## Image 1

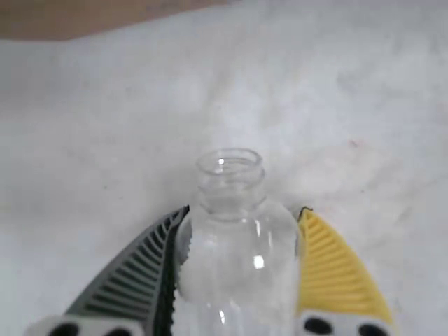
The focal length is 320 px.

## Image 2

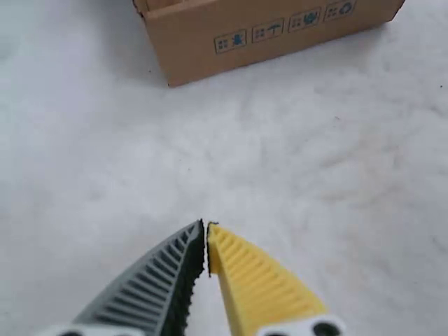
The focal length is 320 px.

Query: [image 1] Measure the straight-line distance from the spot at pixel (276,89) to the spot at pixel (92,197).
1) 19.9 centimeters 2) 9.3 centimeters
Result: 2)
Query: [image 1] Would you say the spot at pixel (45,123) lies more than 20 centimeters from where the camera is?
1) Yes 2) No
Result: 2)
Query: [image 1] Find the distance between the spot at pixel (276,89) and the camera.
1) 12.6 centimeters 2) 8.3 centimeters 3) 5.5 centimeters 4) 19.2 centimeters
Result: 1)
